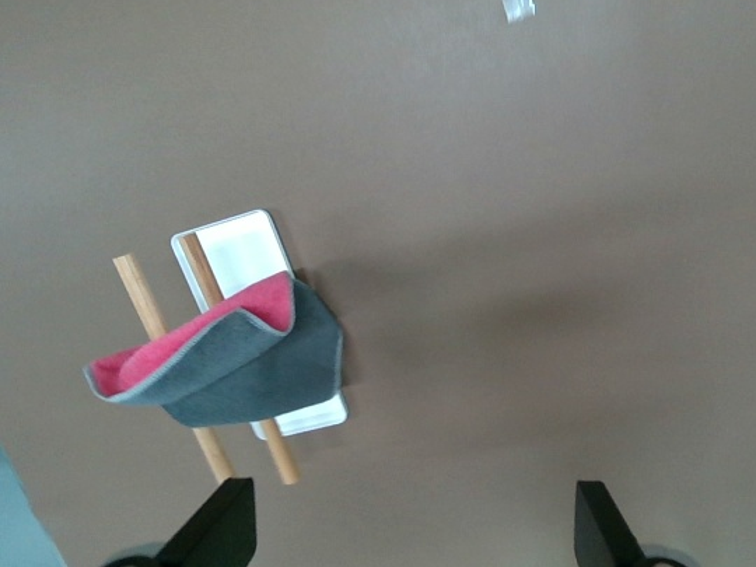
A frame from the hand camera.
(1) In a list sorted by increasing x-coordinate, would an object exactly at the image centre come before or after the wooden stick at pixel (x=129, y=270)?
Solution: after
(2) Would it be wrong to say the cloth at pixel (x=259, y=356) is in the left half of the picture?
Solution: no
